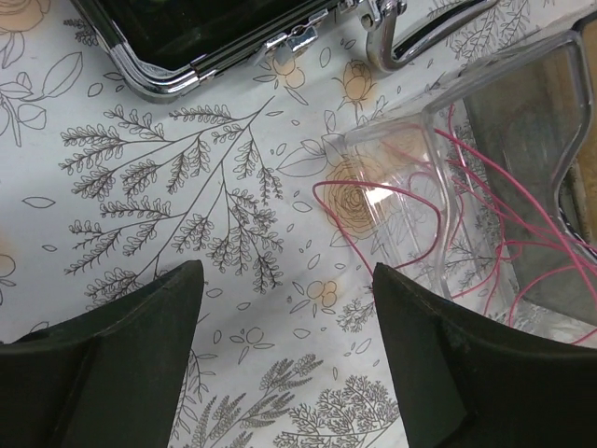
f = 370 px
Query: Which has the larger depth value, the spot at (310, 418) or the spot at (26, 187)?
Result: the spot at (310, 418)
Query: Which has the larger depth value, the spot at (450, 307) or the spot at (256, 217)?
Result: the spot at (256, 217)
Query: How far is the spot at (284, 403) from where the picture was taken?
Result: 18 cm
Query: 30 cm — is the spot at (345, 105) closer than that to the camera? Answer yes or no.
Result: yes
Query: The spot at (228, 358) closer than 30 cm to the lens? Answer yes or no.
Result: yes
